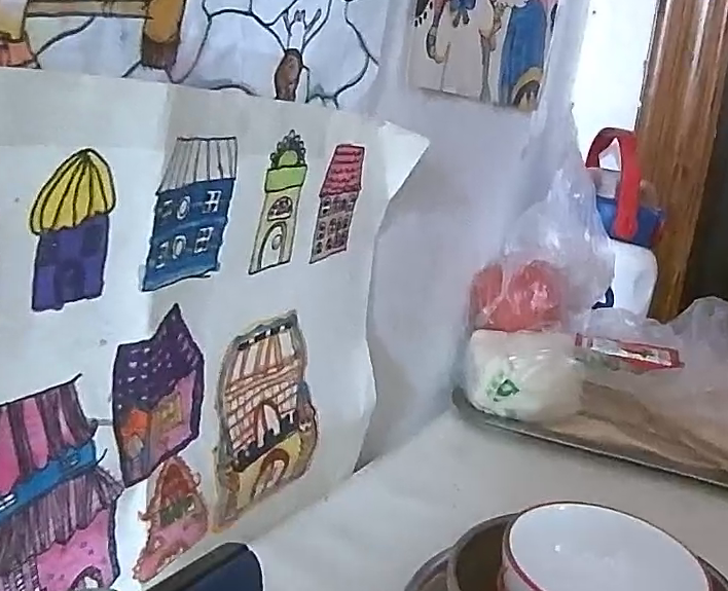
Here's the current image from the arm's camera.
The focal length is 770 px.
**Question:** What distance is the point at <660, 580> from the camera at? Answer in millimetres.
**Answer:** The depth is 283 mm.

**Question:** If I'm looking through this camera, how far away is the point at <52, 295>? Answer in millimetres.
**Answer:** Maybe 264 mm.

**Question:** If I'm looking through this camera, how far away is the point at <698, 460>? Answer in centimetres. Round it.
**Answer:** Roughly 52 cm from the viewpoint.

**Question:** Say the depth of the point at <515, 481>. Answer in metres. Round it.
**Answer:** 0.50 m, roughly.

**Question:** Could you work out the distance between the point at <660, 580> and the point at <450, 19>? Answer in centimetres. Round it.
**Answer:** approx 36 cm

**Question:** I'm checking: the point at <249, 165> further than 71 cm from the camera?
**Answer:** no

